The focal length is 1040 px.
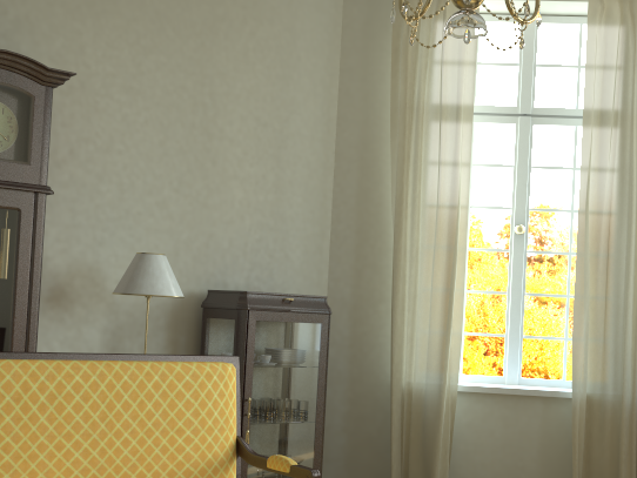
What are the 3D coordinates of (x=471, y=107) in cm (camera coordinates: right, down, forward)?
(98, -84, 668)

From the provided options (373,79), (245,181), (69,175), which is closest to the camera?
(69,175)

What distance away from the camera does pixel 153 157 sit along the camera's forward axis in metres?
6.18

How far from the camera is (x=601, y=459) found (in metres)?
6.42

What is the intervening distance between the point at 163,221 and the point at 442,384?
1.98 meters

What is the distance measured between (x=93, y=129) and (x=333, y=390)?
228 cm

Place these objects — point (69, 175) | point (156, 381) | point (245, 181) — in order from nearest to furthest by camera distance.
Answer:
point (156, 381) < point (69, 175) < point (245, 181)

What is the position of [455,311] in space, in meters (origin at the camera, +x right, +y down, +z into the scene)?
(0.87, 0.46, 6.59)

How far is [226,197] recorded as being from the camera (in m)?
6.46

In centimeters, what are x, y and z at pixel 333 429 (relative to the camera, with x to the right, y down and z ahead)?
(10, 125, 683)

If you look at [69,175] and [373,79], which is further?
[373,79]

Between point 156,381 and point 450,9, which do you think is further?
point 450,9

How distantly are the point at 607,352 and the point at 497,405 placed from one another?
78cm

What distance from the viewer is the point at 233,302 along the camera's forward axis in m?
5.95

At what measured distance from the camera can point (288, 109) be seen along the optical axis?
6.75 metres

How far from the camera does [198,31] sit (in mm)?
6374

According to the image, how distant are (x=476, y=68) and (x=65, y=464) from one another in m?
4.42

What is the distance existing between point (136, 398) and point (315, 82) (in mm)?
3406

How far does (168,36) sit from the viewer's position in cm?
626

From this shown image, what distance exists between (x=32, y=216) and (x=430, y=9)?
2.98 meters

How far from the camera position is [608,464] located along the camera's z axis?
6.40 meters

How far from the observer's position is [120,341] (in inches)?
237
